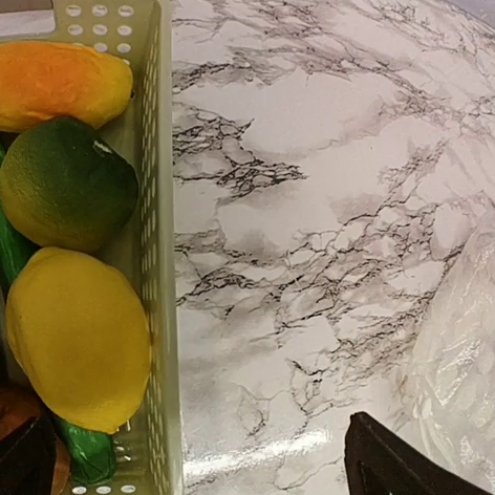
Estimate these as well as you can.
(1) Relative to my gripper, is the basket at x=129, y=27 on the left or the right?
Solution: Left, as far as I can tell.
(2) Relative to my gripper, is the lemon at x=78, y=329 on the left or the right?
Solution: Left, as far as I can tell.
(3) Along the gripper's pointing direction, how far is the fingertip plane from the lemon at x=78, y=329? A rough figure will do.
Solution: 5 cm forward.
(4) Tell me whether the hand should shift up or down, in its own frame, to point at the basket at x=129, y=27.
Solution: Move up.
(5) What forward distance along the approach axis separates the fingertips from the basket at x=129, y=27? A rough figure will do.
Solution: The basket at x=129, y=27: 15 cm.
